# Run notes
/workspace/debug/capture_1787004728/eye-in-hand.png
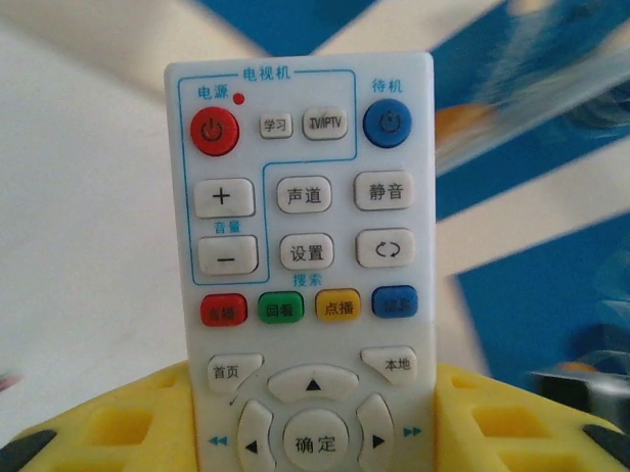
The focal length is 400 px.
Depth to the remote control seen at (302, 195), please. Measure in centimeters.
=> Around 7.0 cm.
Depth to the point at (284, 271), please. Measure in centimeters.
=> That's 7.2 cm.
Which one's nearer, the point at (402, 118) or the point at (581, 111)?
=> The point at (402, 118) is closer to the camera.
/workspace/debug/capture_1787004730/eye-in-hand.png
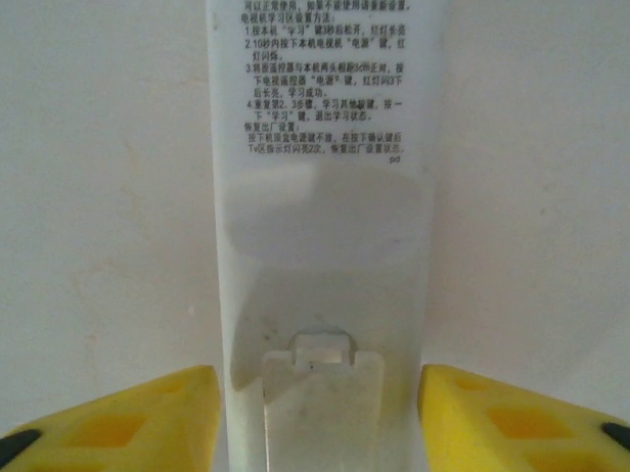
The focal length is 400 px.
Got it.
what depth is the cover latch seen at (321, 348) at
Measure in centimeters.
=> Roughly 8.8 cm from the viewpoint.
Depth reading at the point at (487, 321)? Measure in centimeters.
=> That's 10.9 cm.
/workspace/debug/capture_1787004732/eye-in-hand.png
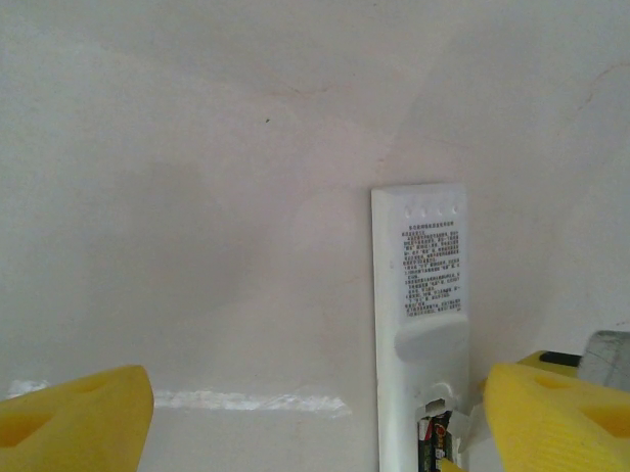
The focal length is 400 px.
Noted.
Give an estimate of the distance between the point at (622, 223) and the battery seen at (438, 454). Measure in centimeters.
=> Roughly 18.8 cm in a straight line.
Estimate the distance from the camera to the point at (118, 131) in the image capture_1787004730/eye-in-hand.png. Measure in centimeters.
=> 9.8 cm or so.
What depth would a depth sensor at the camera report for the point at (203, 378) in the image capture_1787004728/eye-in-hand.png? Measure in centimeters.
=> Somewhere near 7.4 cm.
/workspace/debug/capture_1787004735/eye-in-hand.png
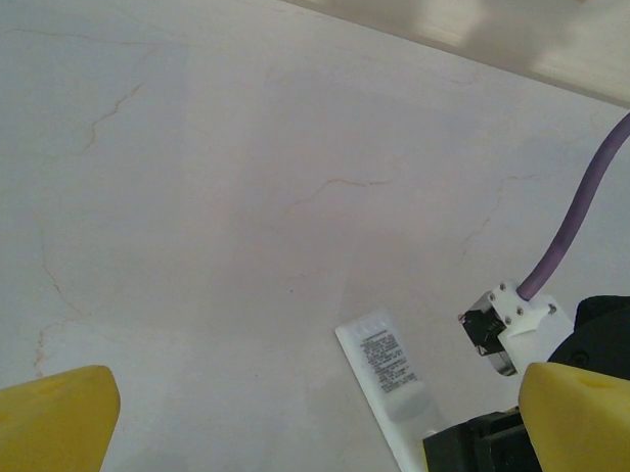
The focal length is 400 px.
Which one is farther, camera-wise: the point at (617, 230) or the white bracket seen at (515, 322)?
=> The point at (617, 230), by depth.
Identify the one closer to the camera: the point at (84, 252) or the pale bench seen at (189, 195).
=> It looks like the point at (84, 252) is nearer.
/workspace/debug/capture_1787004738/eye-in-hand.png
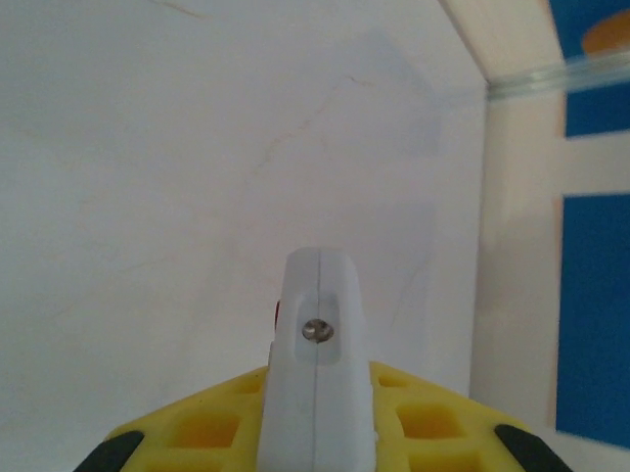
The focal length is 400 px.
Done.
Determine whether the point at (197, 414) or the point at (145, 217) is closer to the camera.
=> I'd say the point at (197, 414).
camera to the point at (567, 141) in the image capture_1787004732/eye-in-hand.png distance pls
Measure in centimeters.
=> The depth is 23.3 cm.
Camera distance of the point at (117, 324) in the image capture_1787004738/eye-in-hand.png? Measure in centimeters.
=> Approximately 22.3 cm.
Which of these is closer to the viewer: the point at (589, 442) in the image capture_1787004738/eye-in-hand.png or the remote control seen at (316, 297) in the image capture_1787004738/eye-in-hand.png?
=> I'd say the remote control seen at (316, 297) in the image capture_1787004738/eye-in-hand.png.
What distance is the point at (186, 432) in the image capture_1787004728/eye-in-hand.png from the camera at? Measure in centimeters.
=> It's about 6.8 cm away.
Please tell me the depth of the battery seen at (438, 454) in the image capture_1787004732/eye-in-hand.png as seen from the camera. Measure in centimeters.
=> Somewhere near 20.2 cm.
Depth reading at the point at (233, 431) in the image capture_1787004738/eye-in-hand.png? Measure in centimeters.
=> Roughly 7.2 cm from the viewpoint.
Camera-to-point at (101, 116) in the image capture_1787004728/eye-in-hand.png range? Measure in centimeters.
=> It's roughly 45.0 cm from the lens.
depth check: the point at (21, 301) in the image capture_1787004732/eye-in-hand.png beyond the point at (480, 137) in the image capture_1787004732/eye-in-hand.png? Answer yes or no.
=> no
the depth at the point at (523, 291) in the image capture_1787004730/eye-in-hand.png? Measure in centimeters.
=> Its depth is about 10.7 cm.
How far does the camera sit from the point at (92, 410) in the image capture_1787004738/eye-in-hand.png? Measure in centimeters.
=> That's 21.2 cm.
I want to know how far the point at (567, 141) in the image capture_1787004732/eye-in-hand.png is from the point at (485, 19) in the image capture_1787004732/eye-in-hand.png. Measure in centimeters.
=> About 8.6 cm apart.
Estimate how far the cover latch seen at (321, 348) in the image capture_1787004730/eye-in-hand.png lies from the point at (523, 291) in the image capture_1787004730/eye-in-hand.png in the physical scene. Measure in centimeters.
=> Around 5.8 cm, point to point.
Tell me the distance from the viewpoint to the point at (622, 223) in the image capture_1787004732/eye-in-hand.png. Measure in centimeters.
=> Roughly 25.7 cm.
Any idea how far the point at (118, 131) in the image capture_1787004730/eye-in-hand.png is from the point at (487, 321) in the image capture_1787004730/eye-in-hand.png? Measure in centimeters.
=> 10.7 cm
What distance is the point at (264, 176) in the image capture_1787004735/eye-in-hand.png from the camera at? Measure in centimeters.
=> Approximately 37.7 cm.
